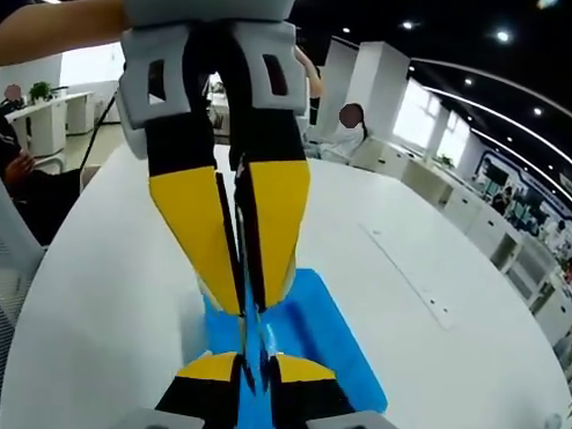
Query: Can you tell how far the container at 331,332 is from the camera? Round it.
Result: 0.22 meters
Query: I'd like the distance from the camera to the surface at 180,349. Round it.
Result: 0.18 meters
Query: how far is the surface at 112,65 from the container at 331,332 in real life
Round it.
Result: 4.76 meters
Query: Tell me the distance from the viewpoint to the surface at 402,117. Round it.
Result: 4.25 meters
